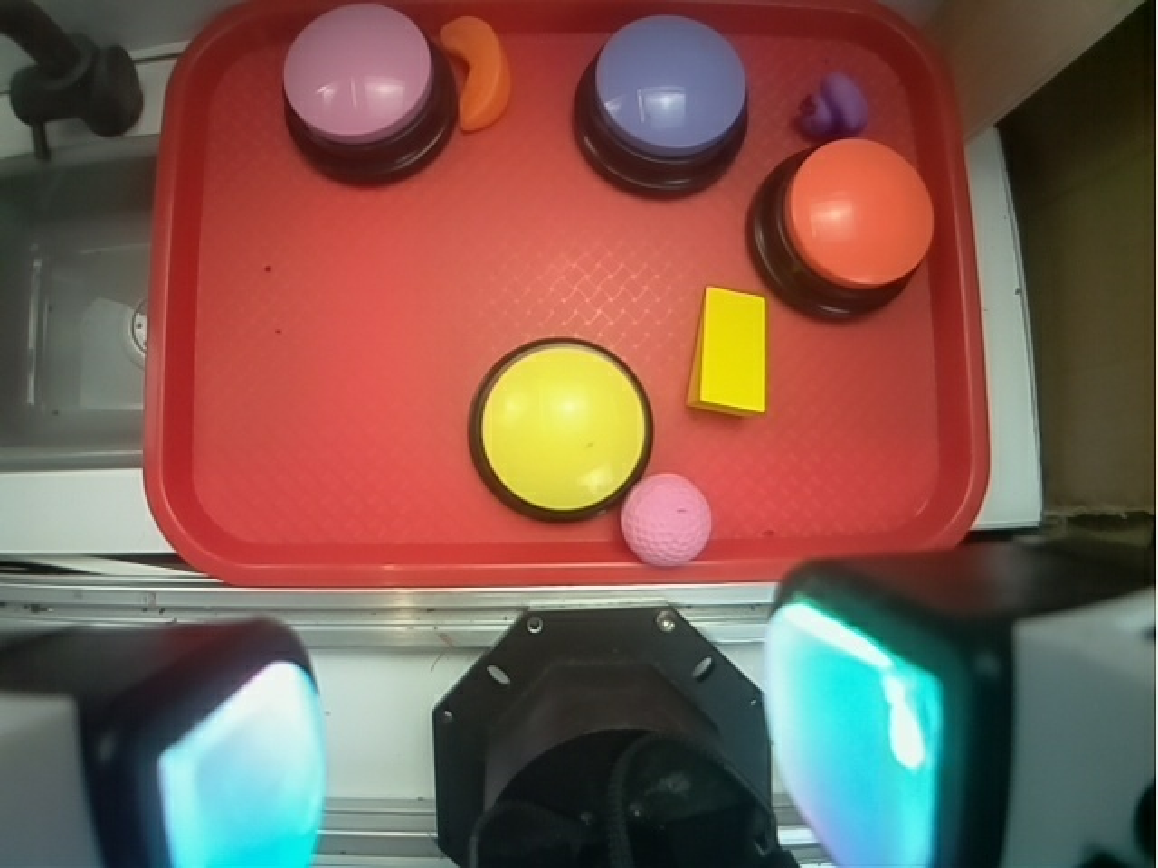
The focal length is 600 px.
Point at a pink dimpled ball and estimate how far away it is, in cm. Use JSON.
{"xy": [666, 521], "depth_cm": 25.7}
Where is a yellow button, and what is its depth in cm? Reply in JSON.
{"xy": [561, 427], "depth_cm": 25.7}
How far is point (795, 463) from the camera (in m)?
0.290
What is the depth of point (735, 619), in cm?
28.4
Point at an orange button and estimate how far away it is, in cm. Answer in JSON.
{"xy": [854, 217], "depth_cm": 25.9}
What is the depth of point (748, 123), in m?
0.298
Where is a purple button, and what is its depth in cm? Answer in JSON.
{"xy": [670, 94], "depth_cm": 26.2}
